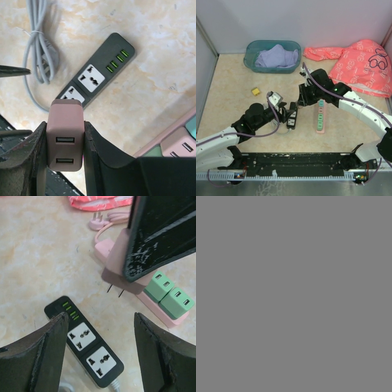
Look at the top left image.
Camera-to-point [154, 44] range? (Unit: m) Answer in JSON.
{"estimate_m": 0.290}
In this picture, how far from the camera is point [145, 102]? (Unit: m) Answer in JSON.
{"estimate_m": 0.305}
Less than 0.08 m from the camera: is that where the plug near [64, 139] is? Answer in JSON.
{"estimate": false}
Can you tell if point [82, 43] is more than 0.6 m away from the camera? Answer in JSON.
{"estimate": false}
In this picture, how far from the camera is point [137, 68]? (Unit: m) Answer in JSON.
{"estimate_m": 0.301}
